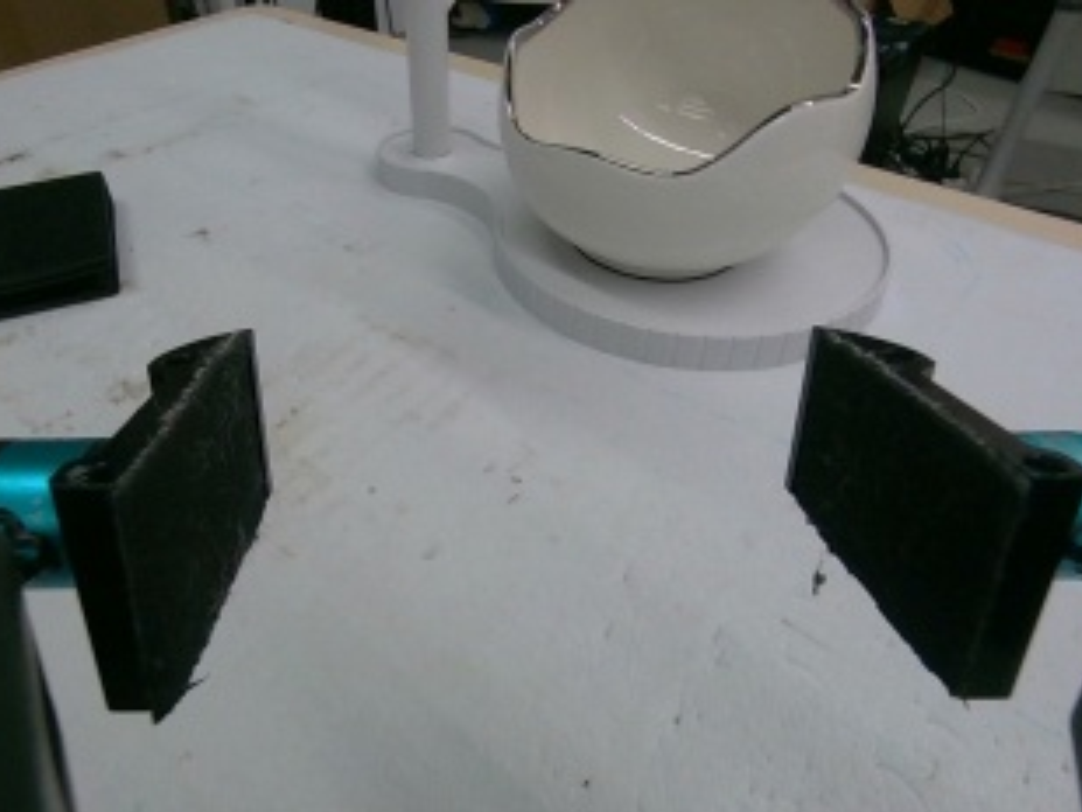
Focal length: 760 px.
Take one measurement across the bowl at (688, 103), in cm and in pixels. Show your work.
True size ≈ 12.3 cm
Opposite edges: (502, 140), (863, 140)
Size in the image = 863 - 502 = 361 px
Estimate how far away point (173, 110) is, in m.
0.485
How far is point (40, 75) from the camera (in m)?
0.537
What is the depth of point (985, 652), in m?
0.080
